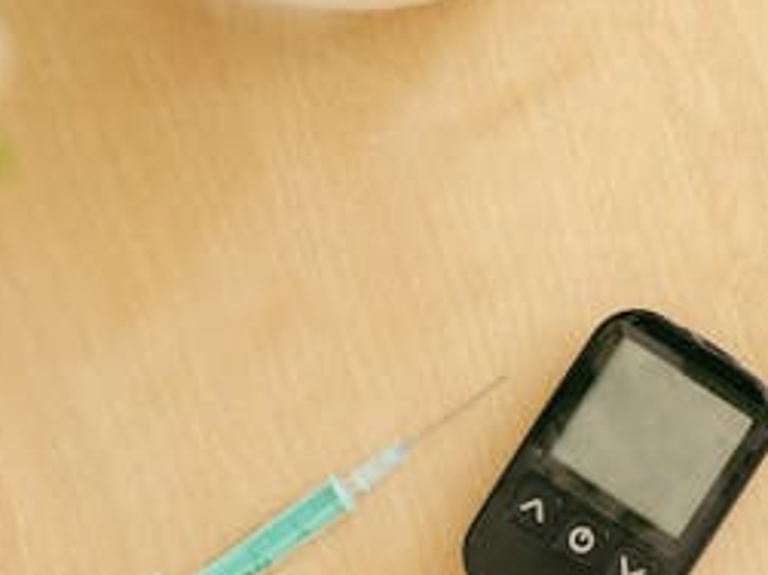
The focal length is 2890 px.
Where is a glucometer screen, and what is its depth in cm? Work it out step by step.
Pixel: (650, 435)
Edge pixels: (589, 389), (714, 481)
Size in the image = √((714 − 589)² + (481 − 389)²) = 155 px
True size ≈ 3.7 cm
Distance from the camera = focal length × true size / size in the image = 2890 × 3.7 / 155 = 69.0 cm
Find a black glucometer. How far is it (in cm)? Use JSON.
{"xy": [619, 487], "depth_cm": 68.8}
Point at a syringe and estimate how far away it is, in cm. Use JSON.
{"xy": [270, 545], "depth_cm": 68.5}
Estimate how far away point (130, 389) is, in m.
0.691
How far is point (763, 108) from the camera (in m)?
0.689
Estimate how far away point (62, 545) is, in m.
0.693
